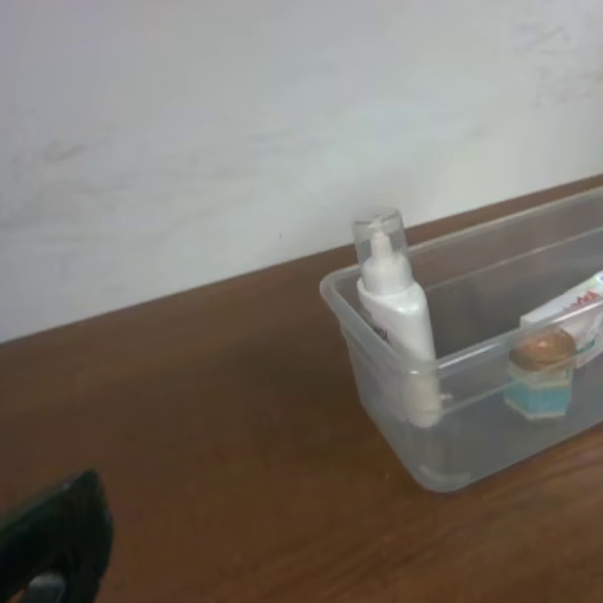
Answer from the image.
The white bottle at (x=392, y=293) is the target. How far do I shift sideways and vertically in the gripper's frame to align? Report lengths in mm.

10 mm right, 64 mm down

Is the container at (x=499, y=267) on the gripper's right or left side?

Right

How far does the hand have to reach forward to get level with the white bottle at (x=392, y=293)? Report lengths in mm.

218 mm

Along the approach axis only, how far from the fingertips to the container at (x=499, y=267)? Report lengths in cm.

31.0 cm

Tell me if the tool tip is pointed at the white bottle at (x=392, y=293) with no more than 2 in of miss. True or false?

False

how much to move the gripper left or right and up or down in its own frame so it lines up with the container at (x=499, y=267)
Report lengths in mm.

93 mm right, 85 mm down

